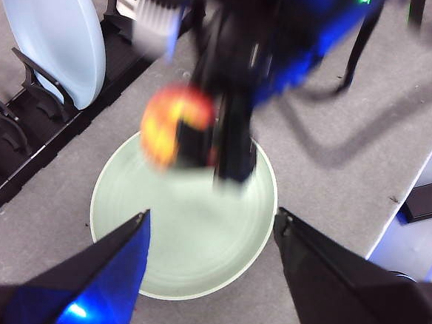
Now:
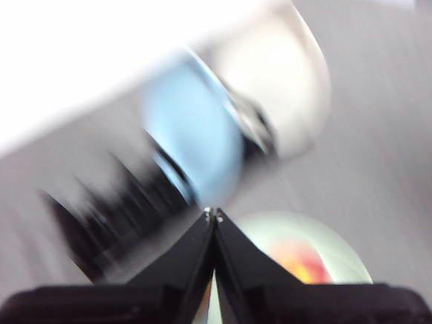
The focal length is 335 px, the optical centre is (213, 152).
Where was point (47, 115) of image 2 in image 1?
out of view
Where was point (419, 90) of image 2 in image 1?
out of view
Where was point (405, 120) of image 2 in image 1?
out of view
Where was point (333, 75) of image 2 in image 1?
out of view
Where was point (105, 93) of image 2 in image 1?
out of view
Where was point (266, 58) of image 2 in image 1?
out of view
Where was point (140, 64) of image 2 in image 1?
out of view
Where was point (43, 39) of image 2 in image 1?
out of view
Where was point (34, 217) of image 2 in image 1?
out of view
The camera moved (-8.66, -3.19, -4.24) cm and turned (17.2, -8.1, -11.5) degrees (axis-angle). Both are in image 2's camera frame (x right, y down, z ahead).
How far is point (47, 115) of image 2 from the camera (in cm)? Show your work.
Same point in image 1: out of view, so can't triangulate
Estimated depth ≈ 74.2 cm
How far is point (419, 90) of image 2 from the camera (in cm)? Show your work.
Same point in image 1: out of view, so can't triangulate
Estimated depth ≈ 63.0 cm
